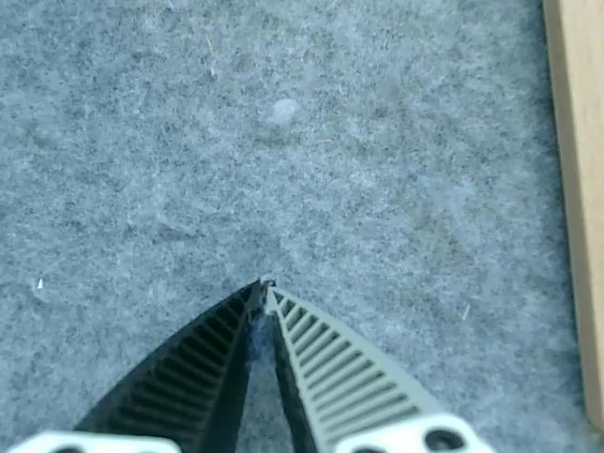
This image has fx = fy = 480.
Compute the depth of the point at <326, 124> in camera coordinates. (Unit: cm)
13.4 centimetres.
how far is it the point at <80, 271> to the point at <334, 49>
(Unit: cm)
About 9.7 centimetres, straight-line.
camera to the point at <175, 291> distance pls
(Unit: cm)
13.7 centimetres or so.
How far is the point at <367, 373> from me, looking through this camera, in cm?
Maybe 9.3 centimetres.
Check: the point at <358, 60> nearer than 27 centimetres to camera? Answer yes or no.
Yes
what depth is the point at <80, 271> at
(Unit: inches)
Its depth is about 5.5 inches.
